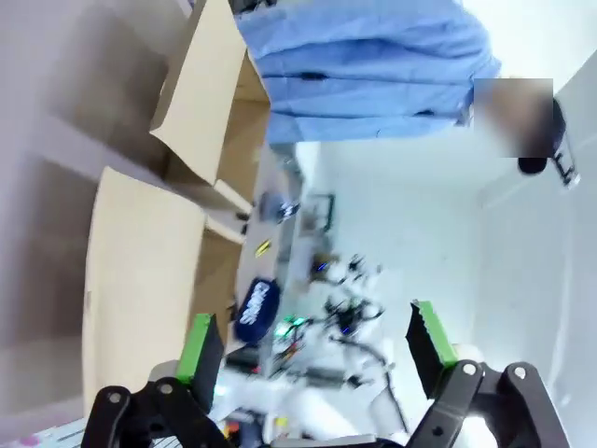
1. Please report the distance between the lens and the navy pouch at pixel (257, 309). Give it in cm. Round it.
~95 centimetres.
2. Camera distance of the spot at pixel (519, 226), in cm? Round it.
~281 centimetres.
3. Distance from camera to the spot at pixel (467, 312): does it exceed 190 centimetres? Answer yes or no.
Yes.
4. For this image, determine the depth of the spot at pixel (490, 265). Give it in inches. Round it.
~128 inches.
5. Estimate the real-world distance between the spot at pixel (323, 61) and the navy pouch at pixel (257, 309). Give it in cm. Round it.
~69 centimetres.
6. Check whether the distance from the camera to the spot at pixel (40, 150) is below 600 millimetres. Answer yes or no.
Yes.
